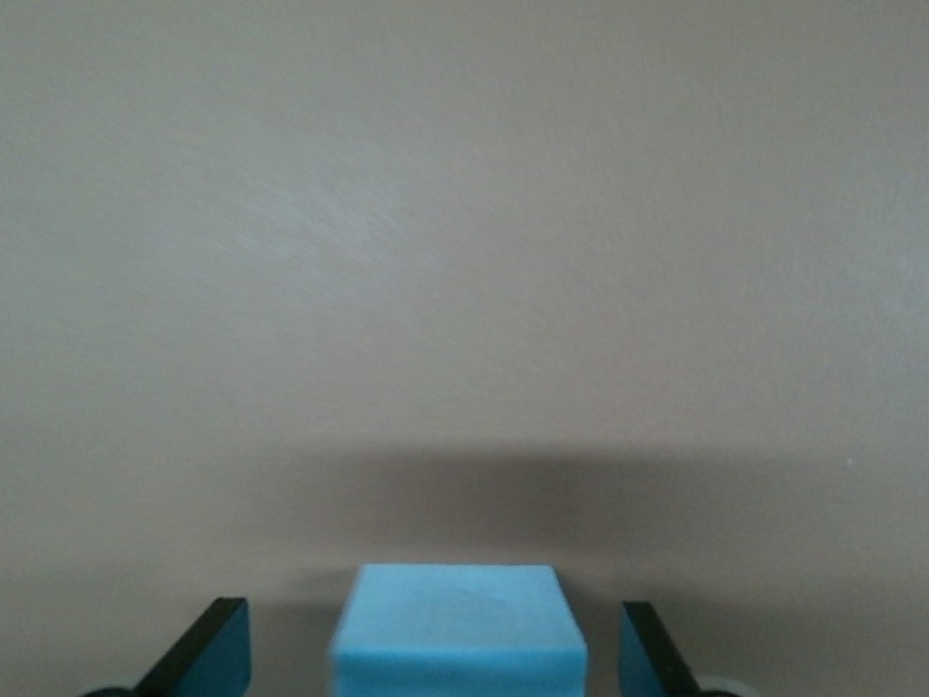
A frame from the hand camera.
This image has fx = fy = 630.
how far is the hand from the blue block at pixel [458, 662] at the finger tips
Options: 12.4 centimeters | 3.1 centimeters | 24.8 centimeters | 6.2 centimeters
3.1 centimeters
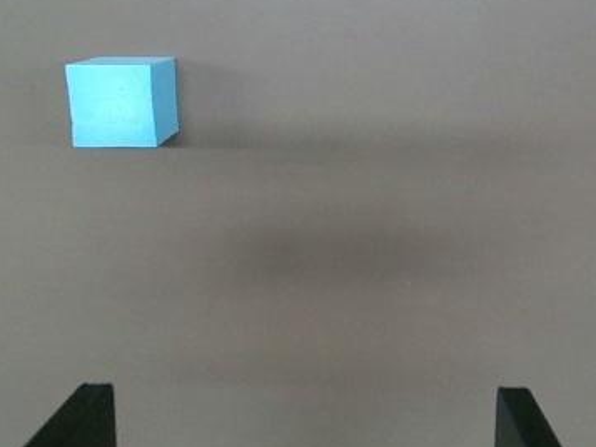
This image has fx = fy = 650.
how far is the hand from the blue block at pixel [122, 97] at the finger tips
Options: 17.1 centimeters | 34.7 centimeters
34.7 centimeters
